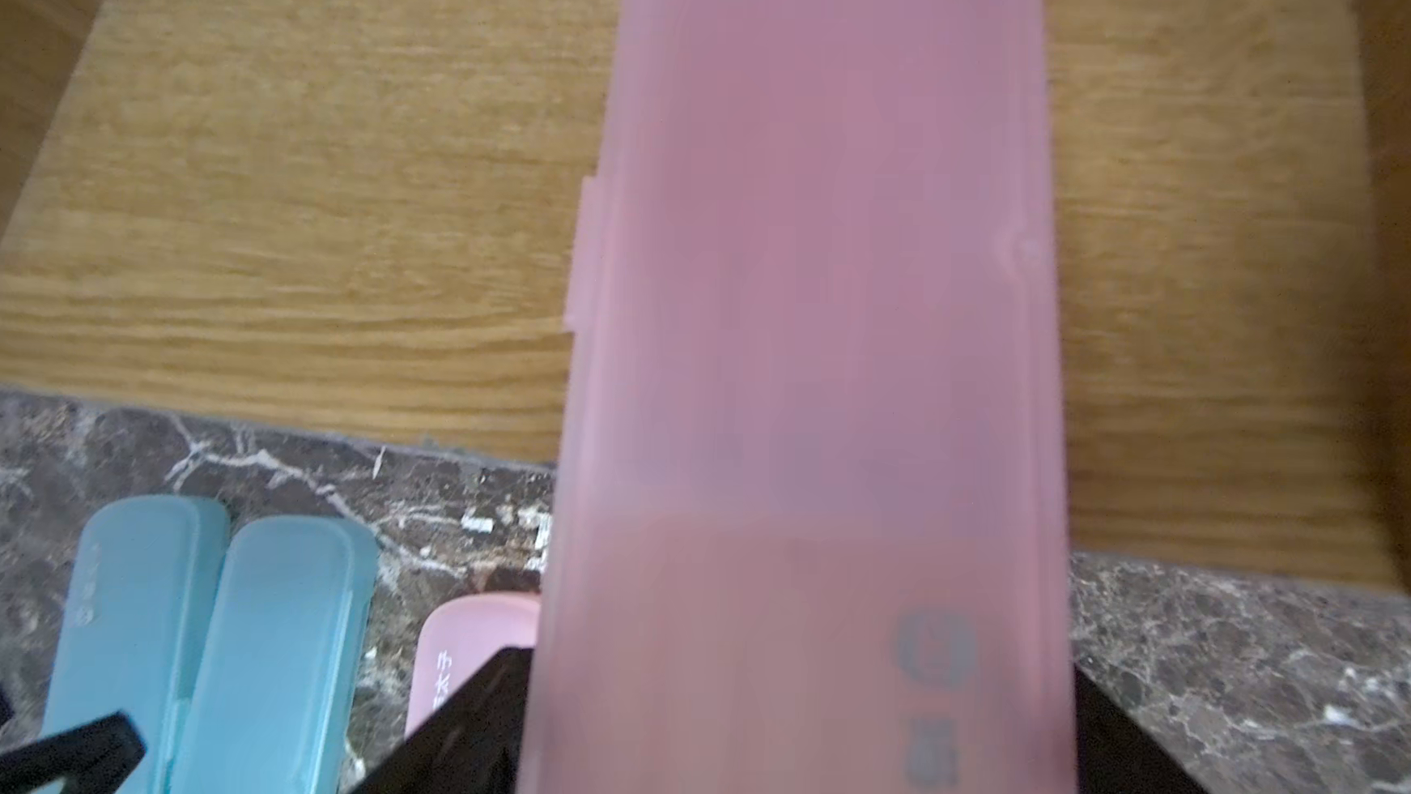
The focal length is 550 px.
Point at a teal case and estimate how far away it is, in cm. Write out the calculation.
Position in the image: (253, 782)
Opposite edges: (198, 679), (348, 711)
Size in the image = √((348 - 198)² + (711 - 679)²) = 153 px
Real size ≈ 7.8 cm
Depth = focal length × real size / size in the image = 550 × 7.8 / 153 = 28.0 cm
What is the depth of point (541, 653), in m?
0.07
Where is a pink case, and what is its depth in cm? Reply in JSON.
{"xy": [474, 626], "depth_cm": 25.6}
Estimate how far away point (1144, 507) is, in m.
0.09
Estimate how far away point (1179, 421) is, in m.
0.09
